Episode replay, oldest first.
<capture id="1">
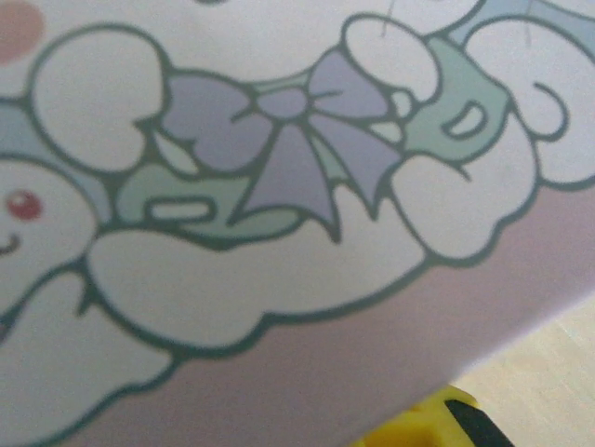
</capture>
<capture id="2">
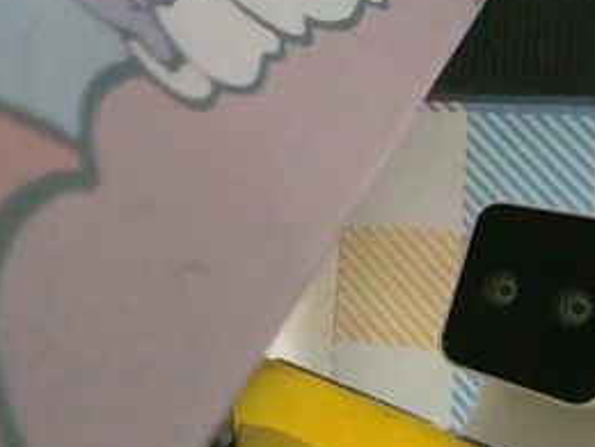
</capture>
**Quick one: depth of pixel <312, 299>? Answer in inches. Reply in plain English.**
The depth of pixel <312, 299> is 23.5 inches.

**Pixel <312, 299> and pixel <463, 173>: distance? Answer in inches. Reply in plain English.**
The Euclidean distance from pixel <312, 299> to pixel <463, 173> measures 6.6 inches.

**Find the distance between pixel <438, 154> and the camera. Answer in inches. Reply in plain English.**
The distance between the lens and pixel <438, 154> is 27.3 inches.

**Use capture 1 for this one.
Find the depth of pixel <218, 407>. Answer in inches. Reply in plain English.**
The depth of pixel <218, 407> is 1.4 inches.

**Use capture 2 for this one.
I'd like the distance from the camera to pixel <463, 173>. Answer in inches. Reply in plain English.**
Pixel <463, 173> appears at a camera distance of 27.1 inches.

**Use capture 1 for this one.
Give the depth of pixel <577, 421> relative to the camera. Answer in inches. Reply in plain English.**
The estimated depth of pixel <577, 421> from the camera is 4.7 inches.

